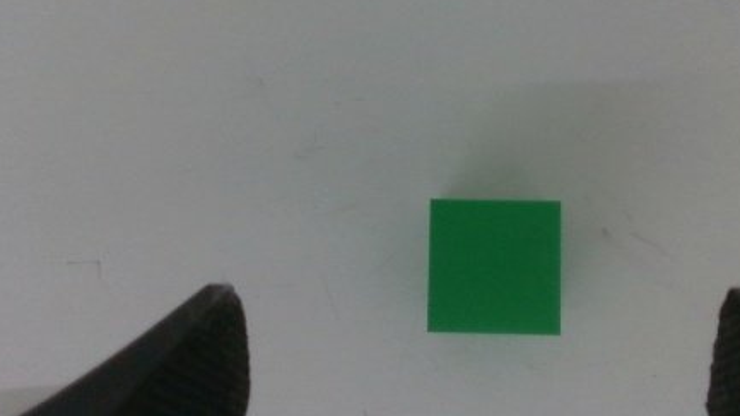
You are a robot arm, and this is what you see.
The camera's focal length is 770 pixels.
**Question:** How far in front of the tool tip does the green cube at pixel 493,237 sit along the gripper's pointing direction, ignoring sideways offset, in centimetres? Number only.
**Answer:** 15.5

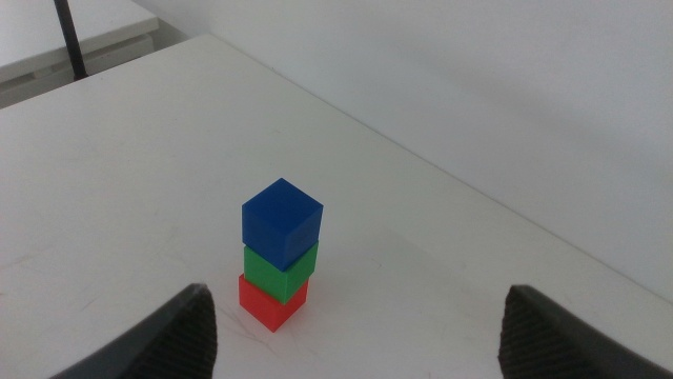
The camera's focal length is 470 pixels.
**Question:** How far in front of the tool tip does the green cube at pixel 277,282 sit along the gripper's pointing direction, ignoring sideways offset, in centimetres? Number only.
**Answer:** 27.9

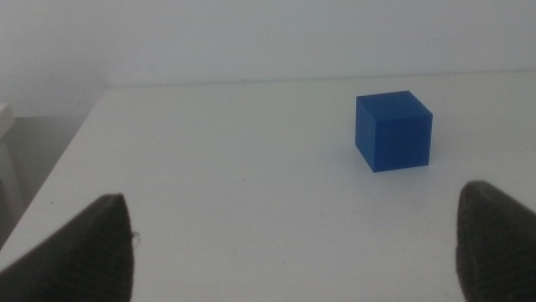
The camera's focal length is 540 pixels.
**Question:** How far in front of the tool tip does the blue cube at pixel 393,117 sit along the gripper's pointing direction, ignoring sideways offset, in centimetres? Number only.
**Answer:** 30.8

